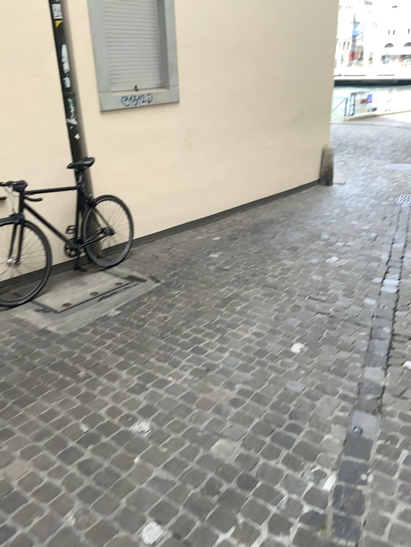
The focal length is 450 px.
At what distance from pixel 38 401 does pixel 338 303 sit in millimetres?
2325

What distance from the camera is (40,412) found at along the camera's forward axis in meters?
2.29

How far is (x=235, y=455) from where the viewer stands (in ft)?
6.59

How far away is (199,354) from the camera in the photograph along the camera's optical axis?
283cm

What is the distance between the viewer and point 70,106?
12.7 ft

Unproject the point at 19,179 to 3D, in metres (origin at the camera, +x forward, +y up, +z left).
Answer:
(3.62, 0.70, 1.48)

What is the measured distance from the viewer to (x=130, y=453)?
202 cm

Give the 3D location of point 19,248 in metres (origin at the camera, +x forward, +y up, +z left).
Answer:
(3.63, 0.16, 1.48)

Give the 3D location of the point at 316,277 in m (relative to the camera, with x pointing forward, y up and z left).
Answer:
(4.13, -0.09, -1.02)

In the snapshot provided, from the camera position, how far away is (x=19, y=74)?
345cm

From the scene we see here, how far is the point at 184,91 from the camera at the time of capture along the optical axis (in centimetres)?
493

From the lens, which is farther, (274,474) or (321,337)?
(321,337)

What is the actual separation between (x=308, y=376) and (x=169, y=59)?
3626mm

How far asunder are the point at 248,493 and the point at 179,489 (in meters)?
0.27

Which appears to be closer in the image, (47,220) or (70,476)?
(70,476)

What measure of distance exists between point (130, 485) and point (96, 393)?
0.69m

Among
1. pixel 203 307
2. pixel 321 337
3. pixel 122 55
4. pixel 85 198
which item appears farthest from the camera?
pixel 122 55

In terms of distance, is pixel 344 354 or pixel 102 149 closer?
pixel 344 354

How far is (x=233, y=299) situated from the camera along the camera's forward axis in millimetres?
3652

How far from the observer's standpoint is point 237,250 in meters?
4.79

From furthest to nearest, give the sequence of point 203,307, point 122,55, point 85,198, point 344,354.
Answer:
point 122,55
point 85,198
point 203,307
point 344,354

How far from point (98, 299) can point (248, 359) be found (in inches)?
57.9

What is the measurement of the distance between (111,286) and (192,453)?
215 cm
